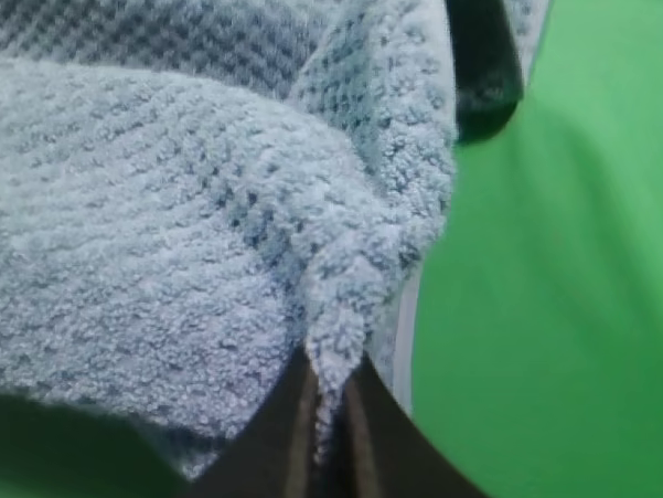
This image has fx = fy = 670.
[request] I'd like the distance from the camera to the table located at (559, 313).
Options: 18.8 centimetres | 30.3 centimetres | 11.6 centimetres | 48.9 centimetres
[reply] 30.3 centimetres
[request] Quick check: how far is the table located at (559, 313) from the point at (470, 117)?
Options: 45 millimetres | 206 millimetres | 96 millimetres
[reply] 96 millimetres
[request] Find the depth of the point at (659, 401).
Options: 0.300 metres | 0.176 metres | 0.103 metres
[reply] 0.300 metres
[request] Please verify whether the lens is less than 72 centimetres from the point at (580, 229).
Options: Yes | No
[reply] Yes
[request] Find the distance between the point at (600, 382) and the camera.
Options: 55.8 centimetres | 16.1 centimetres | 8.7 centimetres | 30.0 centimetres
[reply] 30.0 centimetres
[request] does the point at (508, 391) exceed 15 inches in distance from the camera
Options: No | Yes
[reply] No
